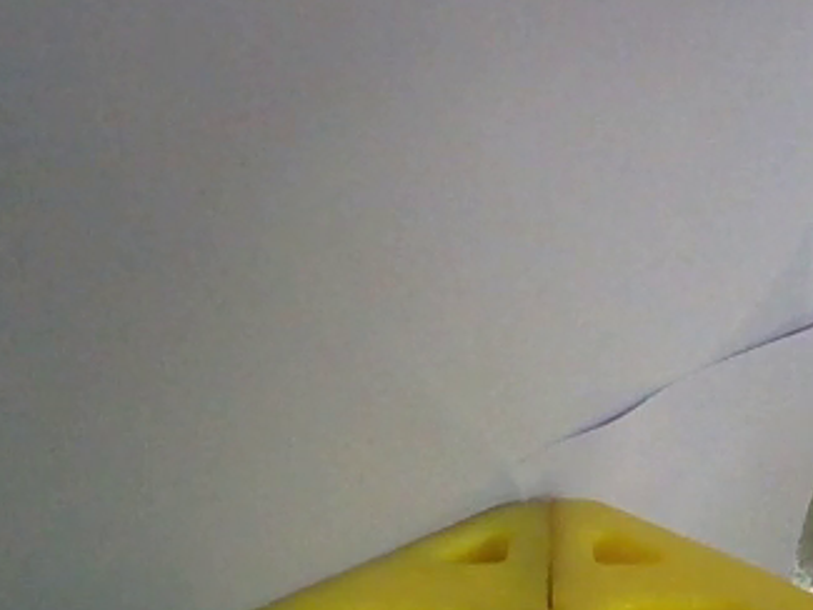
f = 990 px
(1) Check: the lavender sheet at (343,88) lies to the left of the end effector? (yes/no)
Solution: Yes.
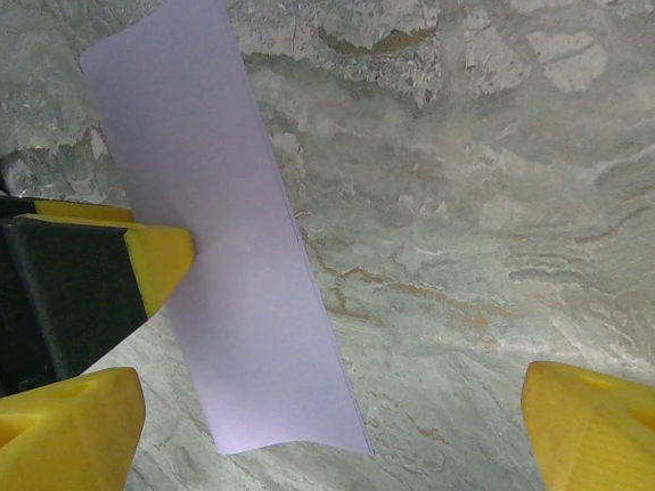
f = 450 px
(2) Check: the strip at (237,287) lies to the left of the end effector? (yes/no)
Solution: Yes.
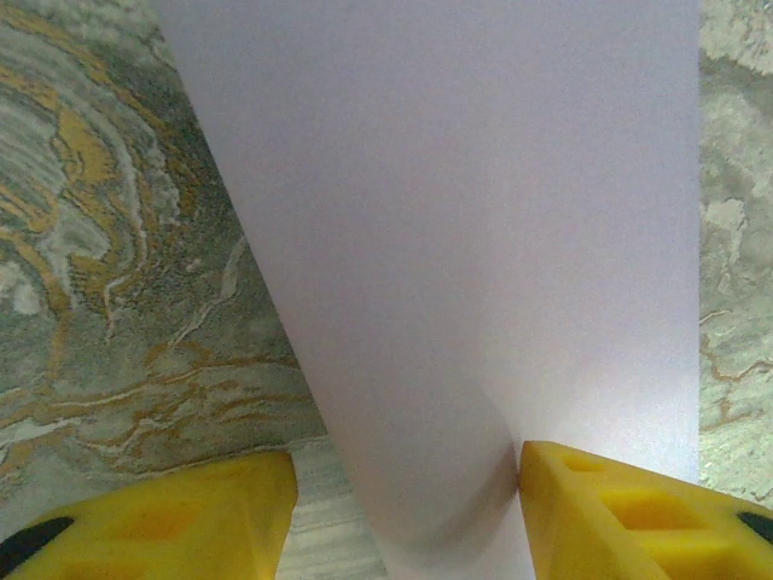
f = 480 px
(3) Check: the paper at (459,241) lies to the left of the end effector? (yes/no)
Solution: No.
